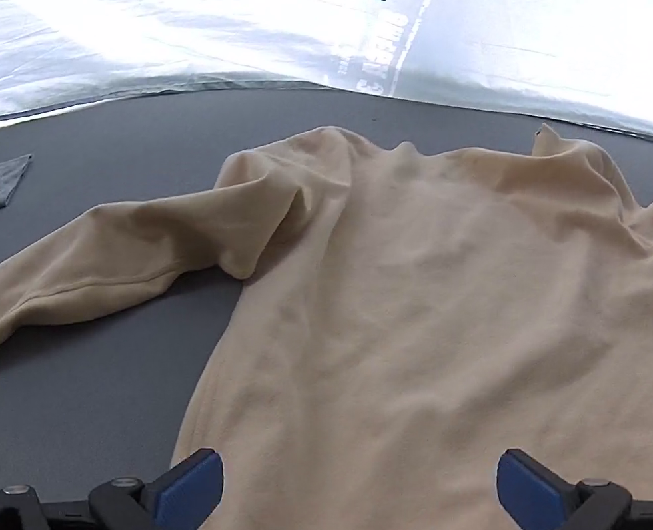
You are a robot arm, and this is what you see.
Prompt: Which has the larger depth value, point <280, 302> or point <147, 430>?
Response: Point <280, 302>

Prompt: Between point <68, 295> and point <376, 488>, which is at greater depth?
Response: Point <68, 295>

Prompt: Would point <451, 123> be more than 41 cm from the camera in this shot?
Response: Yes

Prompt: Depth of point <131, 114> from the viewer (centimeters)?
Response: 55.6 cm

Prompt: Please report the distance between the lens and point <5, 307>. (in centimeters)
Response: 29.2 cm

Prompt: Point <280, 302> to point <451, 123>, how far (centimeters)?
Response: 34.5 cm

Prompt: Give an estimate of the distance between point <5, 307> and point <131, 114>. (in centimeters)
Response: 33.7 cm

